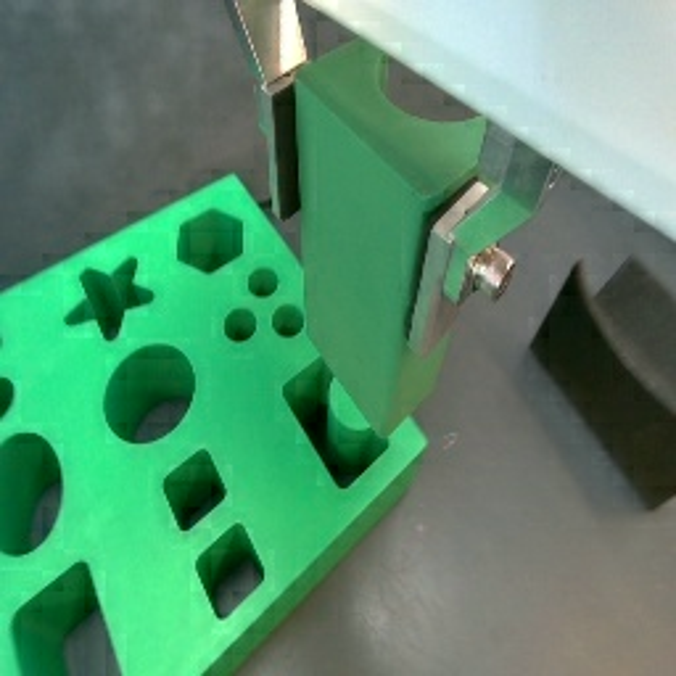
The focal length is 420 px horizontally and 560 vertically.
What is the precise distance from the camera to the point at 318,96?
0.13 meters

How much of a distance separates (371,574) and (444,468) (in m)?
0.08

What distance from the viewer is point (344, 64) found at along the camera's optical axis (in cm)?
13.3

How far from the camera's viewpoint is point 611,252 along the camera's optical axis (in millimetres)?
403

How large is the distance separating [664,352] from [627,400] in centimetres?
8.7

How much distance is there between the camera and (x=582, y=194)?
44.2 cm

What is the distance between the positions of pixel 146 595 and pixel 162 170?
26.7cm

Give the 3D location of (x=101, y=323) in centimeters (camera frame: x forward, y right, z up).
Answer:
(29.6, -16.4, 0.9)

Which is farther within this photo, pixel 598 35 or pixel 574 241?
pixel 574 241

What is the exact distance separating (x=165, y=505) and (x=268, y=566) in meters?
0.06

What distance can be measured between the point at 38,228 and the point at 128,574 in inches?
9.52

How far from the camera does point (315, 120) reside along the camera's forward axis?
0.13 meters

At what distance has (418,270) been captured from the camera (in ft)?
0.40

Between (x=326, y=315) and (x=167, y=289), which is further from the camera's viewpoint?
(x=167, y=289)

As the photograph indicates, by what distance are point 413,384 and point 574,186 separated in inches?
15.31

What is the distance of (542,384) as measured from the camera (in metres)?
0.33

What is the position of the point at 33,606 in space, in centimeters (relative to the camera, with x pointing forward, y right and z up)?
(19.7, -14.3, -9.6)

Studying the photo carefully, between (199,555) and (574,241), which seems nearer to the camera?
(199,555)

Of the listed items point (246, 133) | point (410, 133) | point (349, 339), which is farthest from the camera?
point (246, 133)

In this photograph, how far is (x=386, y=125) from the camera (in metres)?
0.12

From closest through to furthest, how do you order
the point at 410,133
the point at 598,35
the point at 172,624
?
the point at 598,35 < the point at 410,133 < the point at 172,624

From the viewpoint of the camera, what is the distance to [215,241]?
1.122 ft

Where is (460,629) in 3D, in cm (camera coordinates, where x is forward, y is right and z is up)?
(24.4, 7.8, -12.9)
